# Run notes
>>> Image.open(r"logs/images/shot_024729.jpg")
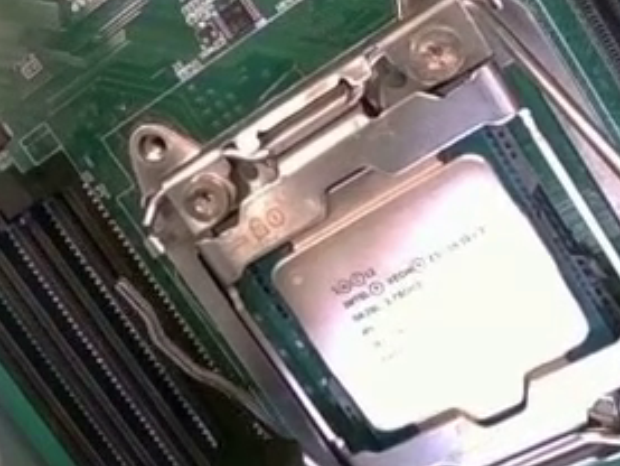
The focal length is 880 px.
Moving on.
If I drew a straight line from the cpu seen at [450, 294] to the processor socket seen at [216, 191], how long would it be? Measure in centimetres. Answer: 4.4
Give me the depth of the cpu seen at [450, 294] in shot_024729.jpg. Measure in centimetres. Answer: 15.4
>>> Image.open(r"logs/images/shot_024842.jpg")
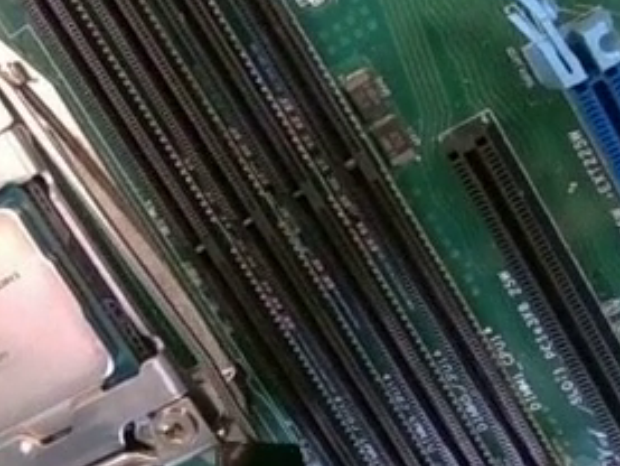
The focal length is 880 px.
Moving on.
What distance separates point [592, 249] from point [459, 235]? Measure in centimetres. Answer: 2.1
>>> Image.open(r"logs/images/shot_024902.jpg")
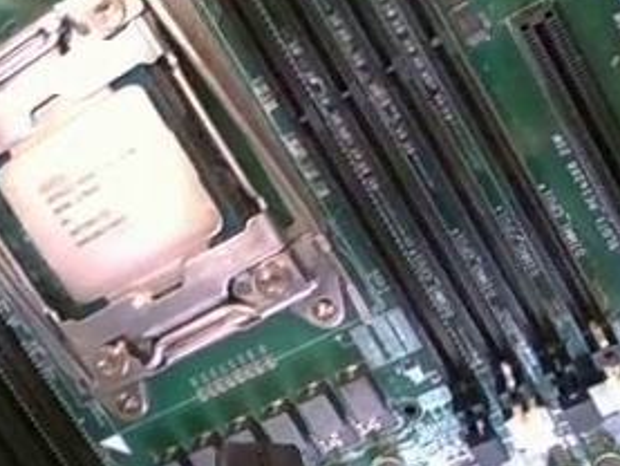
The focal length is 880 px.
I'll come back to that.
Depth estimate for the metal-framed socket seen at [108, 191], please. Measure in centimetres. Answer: 19.3
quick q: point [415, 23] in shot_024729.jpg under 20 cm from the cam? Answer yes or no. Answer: Yes.
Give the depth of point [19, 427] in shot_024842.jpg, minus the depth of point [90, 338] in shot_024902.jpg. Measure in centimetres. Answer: -3.6
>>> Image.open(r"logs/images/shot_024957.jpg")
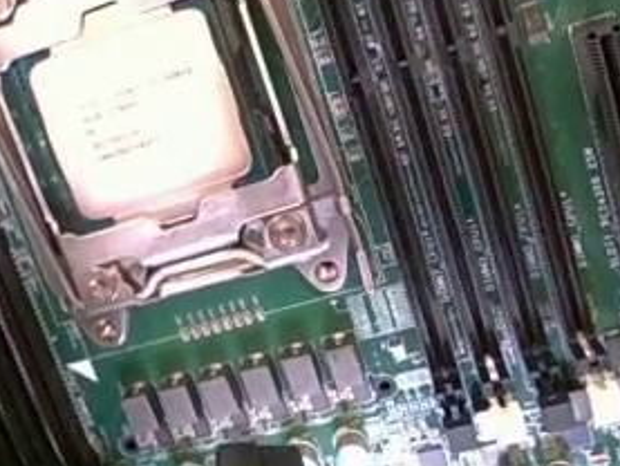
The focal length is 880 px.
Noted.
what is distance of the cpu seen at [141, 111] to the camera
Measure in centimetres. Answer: 19.0
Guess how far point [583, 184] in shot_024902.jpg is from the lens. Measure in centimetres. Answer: 19.3
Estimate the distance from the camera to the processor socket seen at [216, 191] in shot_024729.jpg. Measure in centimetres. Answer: 15.4
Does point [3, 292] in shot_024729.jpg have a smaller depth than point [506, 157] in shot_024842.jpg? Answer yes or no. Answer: No.
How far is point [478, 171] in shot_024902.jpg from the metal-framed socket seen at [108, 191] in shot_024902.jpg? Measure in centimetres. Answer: 8.0
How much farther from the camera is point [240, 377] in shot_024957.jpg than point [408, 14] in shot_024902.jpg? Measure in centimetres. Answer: 3.6
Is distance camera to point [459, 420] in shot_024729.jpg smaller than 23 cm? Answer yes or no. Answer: Yes.
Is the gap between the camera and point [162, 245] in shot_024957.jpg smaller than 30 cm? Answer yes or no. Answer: Yes.
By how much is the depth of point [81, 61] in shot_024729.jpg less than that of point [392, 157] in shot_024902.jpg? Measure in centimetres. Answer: 3.1
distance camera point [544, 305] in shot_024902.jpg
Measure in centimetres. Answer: 19.9
